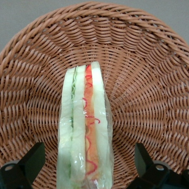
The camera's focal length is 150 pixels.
Input: Which is nearer in depth, the sandwich at (x=85, y=130) or the spot at (x=8, y=154)?
Output: the sandwich at (x=85, y=130)
Input: Distance, the sandwich at (x=85, y=130) to the spot at (x=93, y=44)?
Output: 13.1 centimeters
Input: In this picture, how far from the camera is the spot at (x=90, y=103)?
Output: 15.9 centimeters
Input: Along the viewing direction, how far away is the spot at (x=178, y=128)?
Output: 21.4 centimeters
Input: Depth reading at the spot at (x=13, y=159)?
Output: 22.2 centimeters
